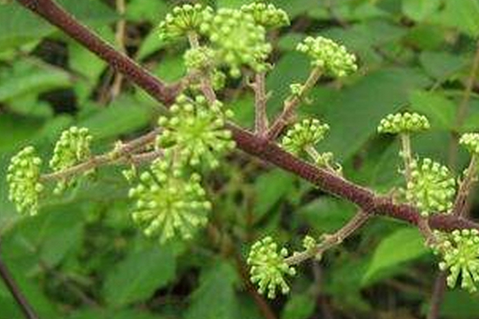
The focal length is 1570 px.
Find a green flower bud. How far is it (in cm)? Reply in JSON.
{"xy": [169, 202], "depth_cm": 45.3}
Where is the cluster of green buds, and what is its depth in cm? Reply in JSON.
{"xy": [195, 132], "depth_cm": 45.1}
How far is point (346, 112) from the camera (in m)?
0.843
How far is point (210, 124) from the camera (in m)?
0.454
